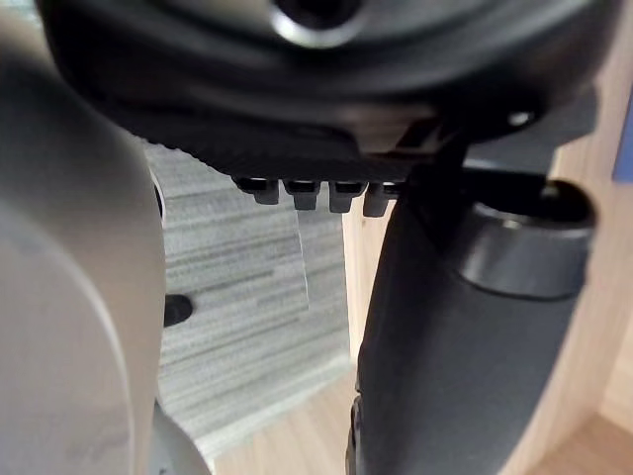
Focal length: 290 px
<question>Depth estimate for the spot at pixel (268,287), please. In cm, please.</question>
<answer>70.7 centimetres</answer>
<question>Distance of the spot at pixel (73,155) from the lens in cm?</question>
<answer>6.3 centimetres</answer>
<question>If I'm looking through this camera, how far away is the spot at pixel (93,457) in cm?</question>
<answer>6.9 centimetres</answer>
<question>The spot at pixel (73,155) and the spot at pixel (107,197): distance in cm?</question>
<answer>1.0 centimetres</answer>
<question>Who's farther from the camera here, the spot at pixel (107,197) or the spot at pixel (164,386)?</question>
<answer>the spot at pixel (164,386)</answer>
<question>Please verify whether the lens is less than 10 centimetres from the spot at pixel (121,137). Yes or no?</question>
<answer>yes</answer>
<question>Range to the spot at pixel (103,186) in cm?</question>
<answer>6.9 centimetres</answer>
